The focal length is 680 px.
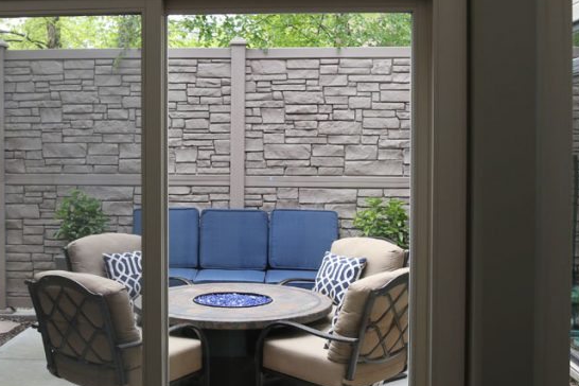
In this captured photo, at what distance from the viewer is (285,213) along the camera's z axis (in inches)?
222

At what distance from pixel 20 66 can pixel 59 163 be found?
1.17 ft

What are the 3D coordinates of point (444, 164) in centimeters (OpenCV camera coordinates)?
(47, -9, 215)

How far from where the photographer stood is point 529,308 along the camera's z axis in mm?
2135

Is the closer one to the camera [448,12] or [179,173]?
[448,12]

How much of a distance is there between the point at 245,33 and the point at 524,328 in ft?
11.3

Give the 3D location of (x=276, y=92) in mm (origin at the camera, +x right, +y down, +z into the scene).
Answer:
(-120, -871, 5860)

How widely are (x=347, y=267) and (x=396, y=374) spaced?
1.48m

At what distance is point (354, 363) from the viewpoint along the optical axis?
348 cm

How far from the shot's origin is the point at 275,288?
456 centimetres

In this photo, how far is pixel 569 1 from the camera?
84.1 inches

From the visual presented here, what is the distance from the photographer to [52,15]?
2.16m

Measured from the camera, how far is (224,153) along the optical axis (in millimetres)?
5877

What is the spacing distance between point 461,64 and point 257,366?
223 centimetres

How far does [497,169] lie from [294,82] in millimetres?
3832

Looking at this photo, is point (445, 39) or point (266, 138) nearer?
point (445, 39)

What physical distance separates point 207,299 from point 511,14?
272 cm

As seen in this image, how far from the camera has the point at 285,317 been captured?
12.6ft

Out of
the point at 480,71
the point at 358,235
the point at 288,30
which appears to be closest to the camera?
the point at 480,71

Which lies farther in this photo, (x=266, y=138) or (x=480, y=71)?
(x=266, y=138)

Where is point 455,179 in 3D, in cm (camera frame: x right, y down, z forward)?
(50, -4, 215)

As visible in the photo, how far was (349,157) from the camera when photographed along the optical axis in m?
5.66

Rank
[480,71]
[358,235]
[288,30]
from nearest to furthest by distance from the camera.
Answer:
1. [480,71]
2. [288,30]
3. [358,235]
